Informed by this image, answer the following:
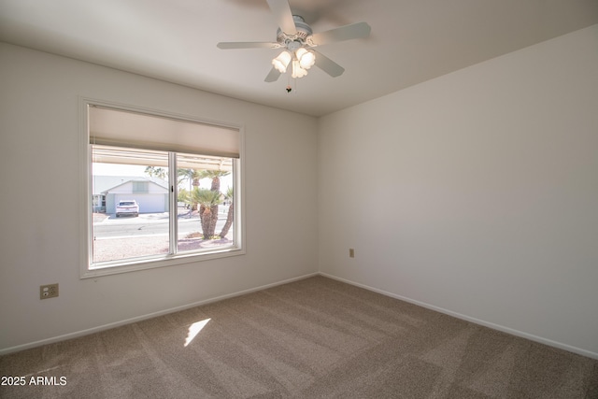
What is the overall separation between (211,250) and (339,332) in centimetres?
176

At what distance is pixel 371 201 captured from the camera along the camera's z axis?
3684mm

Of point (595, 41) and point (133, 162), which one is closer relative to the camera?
point (595, 41)

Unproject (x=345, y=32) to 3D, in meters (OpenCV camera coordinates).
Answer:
(0.28, -1.00, 1.68)

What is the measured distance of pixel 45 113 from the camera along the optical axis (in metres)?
2.40

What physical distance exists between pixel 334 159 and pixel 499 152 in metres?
2.09

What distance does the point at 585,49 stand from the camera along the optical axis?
214 centimetres

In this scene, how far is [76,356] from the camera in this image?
2219 millimetres

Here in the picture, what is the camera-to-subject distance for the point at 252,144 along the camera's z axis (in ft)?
12.1

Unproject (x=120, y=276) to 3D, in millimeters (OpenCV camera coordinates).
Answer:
(-1755, 751, 2742)

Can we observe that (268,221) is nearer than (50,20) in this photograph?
No

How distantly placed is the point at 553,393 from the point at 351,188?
8.90 feet

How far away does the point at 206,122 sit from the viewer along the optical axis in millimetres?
3312

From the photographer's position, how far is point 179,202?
126 inches

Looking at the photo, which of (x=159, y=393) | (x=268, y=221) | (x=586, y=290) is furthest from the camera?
(x=268, y=221)

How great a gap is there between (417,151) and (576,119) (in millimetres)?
1304

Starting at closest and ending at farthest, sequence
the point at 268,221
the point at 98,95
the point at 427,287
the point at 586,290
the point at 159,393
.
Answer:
the point at 159,393 → the point at 586,290 → the point at 98,95 → the point at 427,287 → the point at 268,221

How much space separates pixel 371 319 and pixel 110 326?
8.35 ft

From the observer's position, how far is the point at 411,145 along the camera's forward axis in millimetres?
3252

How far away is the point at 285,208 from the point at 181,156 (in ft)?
5.06

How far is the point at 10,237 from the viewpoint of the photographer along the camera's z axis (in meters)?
2.27

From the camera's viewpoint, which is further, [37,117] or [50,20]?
[37,117]

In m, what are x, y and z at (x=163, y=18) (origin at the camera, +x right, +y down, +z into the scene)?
(-0.94, -1.27, 1.96)
